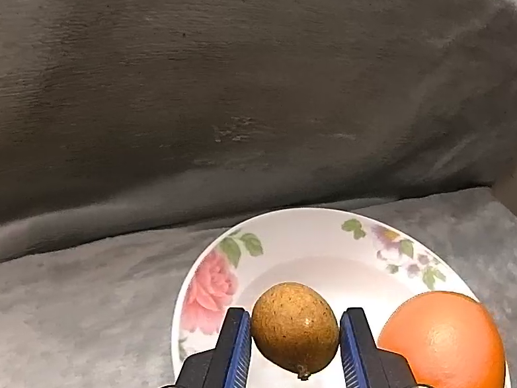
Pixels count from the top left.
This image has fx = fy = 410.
If the image were flipped left-to-right, on which side of the small brown speckled fruit @ (295, 328) would the grey blanket roll be, left or right?

Right

Which way, right or left in the camera view, would the large orange @ (444, 353) need to slide to close the horizontal gap with the small brown speckled fruit @ (295, 328)?

Left

Which side of the grey blanket roll do I nudge, left or right, so it ends up farther from the middle of the image?

Right

If an object sitting exactly at the photo's centre swapped places with the large orange @ (444, 353), which way would that object move, right or left?

Right

